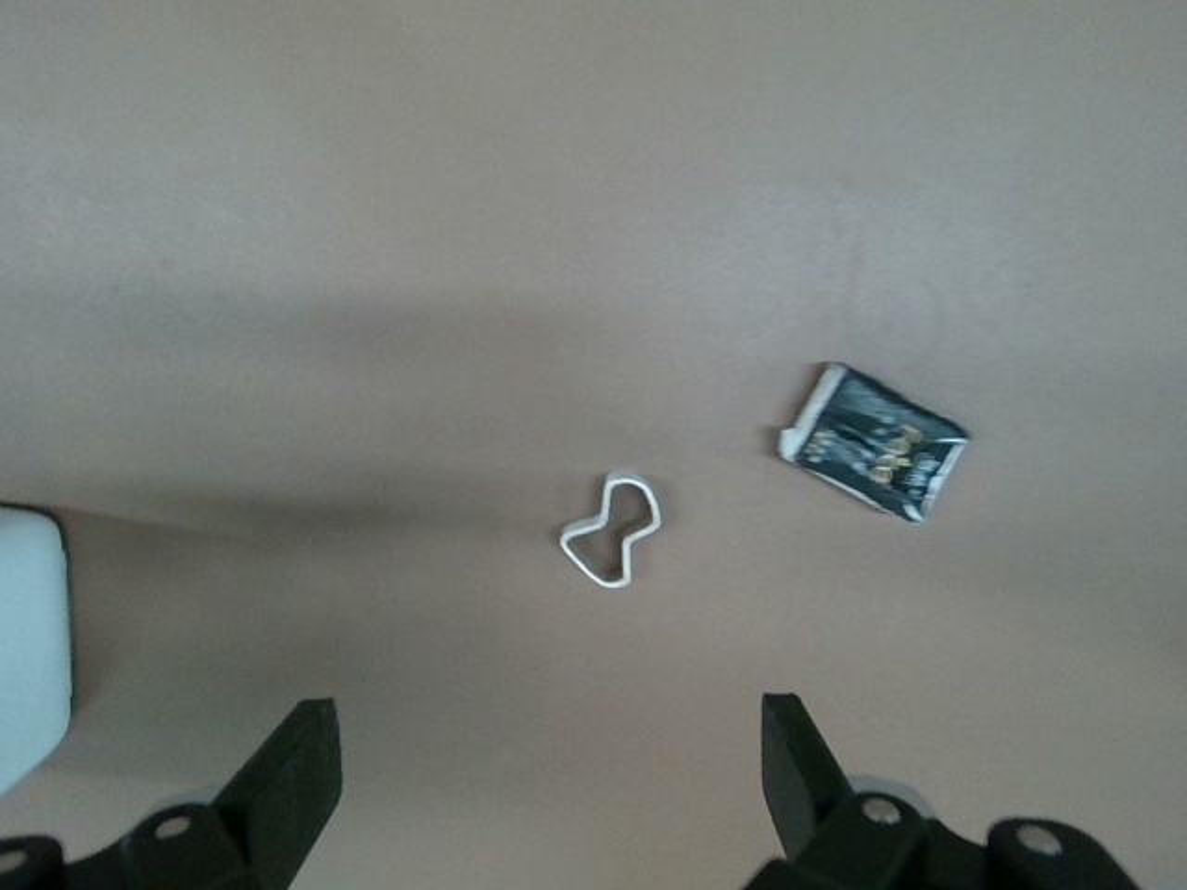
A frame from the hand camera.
- In comparison with the bin at <30, 638>, is the dark printed packet at <872, 445> positioned left or right in the photo? Return JSON.
- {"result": "right"}
- In the image, should the bin at <30, 638> move up or down to reach the dark printed packet at <872, 445>? Return JSON.
- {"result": "up"}
- Is the dark printed packet at <872, 445> small enough across to fit between gripper fingers set to 0.94 in? Return JSON.
- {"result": false}
